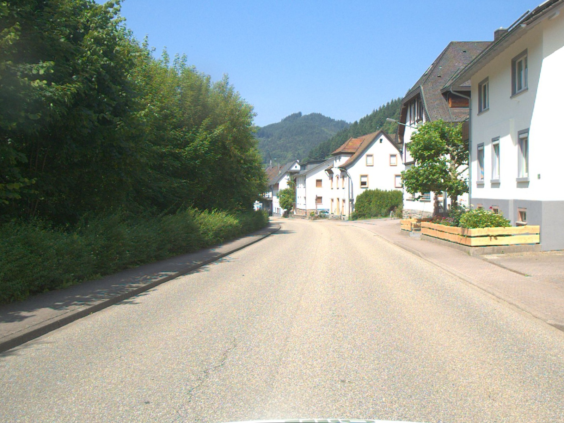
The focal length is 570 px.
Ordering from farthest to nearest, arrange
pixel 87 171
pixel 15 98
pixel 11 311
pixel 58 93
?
pixel 87 171, pixel 58 93, pixel 15 98, pixel 11 311

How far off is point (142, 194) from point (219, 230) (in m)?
4.33

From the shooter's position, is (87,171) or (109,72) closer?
(109,72)

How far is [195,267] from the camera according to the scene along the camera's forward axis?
16.8 metres

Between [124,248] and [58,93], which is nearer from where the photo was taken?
[58,93]

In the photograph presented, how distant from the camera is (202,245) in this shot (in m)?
24.1

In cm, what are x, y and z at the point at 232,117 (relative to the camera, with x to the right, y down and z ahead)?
(-322, -583, 3718)

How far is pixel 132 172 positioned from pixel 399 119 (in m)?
29.4

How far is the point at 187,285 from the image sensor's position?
1306cm

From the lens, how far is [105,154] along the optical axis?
17227 mm

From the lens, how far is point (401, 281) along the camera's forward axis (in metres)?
12.6

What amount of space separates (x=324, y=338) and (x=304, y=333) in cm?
55

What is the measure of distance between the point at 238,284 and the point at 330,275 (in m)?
2.34

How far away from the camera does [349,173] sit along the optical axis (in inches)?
3079

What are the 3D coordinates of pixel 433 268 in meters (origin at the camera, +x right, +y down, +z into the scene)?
(4.15, 1.49, 15.46)

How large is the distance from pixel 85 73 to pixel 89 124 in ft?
4.17

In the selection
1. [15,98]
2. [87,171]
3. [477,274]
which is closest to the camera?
[15,98]

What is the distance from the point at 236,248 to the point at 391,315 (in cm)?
1633

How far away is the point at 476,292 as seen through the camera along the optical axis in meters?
11.1

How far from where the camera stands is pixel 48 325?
832 cm

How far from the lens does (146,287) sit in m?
12.3

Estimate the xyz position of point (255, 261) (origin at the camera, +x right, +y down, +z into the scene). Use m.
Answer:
(-0.87, 1.55, 18.73)

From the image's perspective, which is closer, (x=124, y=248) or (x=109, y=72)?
(x=124, y=248)
